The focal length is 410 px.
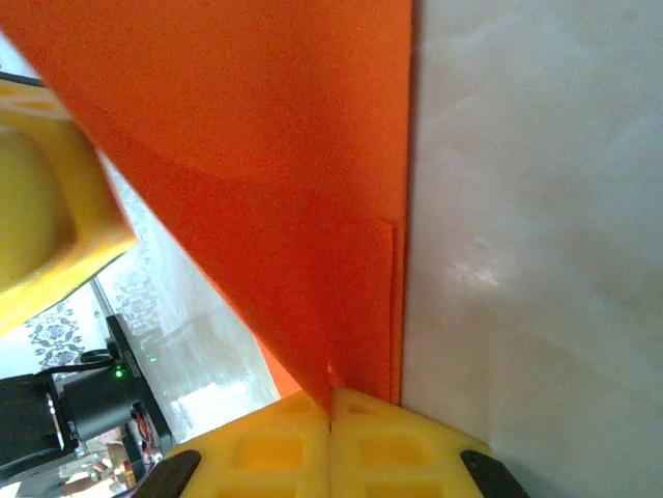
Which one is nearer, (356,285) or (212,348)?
(356,285)

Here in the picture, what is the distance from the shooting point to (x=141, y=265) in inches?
10.43

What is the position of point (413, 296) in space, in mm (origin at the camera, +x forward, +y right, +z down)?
(69, 14, 7)

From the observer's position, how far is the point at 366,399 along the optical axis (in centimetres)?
8.1

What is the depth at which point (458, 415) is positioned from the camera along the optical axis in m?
0.068

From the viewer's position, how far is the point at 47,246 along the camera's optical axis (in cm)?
4.7

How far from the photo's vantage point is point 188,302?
0.193m

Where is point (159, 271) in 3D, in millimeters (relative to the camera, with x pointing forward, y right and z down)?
(225, -96, 10)

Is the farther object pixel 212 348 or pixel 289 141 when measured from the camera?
pixel 212 348

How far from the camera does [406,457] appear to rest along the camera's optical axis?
0.071 m

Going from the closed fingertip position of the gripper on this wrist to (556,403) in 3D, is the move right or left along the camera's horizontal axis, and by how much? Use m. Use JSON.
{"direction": "right", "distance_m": 0.029}

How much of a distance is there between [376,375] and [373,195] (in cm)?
3.5

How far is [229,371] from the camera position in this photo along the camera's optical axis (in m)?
0.167

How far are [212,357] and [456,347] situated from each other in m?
0.142

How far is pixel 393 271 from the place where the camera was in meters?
0.068

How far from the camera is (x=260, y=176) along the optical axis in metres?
0.069

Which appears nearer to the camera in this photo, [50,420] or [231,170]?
[231,170]

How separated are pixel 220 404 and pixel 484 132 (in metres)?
0.181

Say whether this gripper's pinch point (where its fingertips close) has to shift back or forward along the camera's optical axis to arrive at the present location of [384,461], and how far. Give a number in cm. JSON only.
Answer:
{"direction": "back", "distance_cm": 2.2}

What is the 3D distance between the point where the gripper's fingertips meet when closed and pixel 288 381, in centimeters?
2.6

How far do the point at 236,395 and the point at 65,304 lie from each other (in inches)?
25.06

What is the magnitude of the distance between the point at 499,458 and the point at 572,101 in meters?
0.052

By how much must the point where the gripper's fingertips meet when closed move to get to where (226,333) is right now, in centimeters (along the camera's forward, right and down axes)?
(6.4, -4.1, -0.4)

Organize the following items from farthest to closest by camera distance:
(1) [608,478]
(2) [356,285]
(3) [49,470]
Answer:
(3) [49,470] → (2) [356,285] → (1) [608,478]

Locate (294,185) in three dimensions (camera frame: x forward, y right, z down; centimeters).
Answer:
(6.9, -0.6, -1.2)

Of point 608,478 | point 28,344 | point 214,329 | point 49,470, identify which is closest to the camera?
point 608,478

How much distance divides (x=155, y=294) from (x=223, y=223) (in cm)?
20.6
